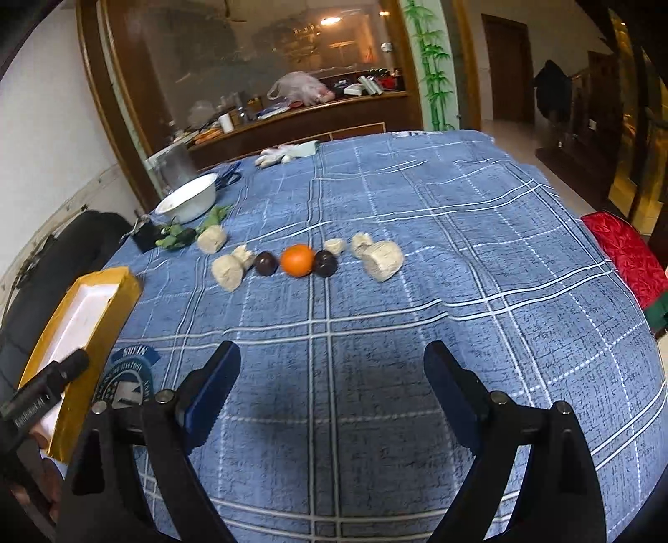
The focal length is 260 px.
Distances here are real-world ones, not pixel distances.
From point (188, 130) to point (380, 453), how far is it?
1.469 metres

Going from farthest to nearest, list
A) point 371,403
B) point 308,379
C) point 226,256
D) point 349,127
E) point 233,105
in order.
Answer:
point 233,105, point 349,127, point 226,256, point 308,379, point 371,403

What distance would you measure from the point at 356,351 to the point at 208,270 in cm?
22.7

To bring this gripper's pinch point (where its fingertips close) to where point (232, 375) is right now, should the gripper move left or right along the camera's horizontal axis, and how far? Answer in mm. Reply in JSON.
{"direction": "left", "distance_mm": 42}

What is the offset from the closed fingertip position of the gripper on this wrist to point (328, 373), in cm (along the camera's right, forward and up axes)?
(-0.3, 5.1, -3.5)

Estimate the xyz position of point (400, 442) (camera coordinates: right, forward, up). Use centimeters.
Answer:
(4.3, 13.1, -10.3)

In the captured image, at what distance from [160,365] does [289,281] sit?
0.169 meters

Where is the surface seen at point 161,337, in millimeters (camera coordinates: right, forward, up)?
(-194, 244, -71)

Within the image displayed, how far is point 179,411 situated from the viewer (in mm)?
61

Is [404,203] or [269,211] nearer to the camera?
[404,203]

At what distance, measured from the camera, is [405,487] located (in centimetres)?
10.8

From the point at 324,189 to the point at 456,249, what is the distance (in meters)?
0.239

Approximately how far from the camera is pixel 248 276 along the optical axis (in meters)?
0.282

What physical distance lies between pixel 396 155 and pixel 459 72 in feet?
2.435

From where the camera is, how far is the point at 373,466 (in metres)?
0.123

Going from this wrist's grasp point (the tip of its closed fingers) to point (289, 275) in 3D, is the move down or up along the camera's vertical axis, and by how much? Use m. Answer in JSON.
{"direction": "up", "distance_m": 0.037}

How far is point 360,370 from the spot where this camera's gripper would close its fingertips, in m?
0.060

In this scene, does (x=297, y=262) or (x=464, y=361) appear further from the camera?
(x=297, y=262)

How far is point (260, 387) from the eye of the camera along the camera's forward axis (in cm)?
18.2

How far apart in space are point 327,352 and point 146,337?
0.754ft

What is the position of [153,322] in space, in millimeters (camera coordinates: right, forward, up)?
(-224, 266, -59)

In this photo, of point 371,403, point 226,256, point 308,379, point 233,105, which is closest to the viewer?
point 371,403

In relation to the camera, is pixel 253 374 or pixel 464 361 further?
pixel 253 374

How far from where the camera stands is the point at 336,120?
2.650 ft

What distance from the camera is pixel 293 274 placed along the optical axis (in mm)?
257

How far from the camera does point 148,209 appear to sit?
1.210 m

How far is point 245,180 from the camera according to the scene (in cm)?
53.0
